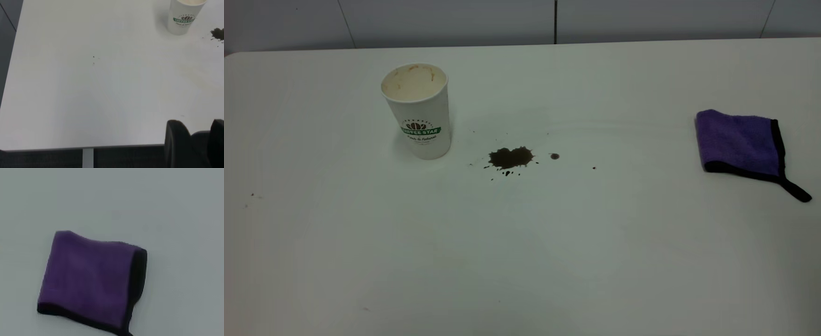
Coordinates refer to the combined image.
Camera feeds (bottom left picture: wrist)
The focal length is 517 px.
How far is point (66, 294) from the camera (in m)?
0.586
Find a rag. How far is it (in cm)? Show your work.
Pixel: (92, 279)
Opposite edges: (42, 280), (136, 304)
Span in the image = √((136 − 42)² + (304 − 280)²) = 97 px
Actual span ≈ 11.0 cm
Depth = focal length × actual span ÷ span in the image = 517 × 11.0 ÷ 97 = 58.6 cm
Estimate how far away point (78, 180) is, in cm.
72.1
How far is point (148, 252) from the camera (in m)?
0.651
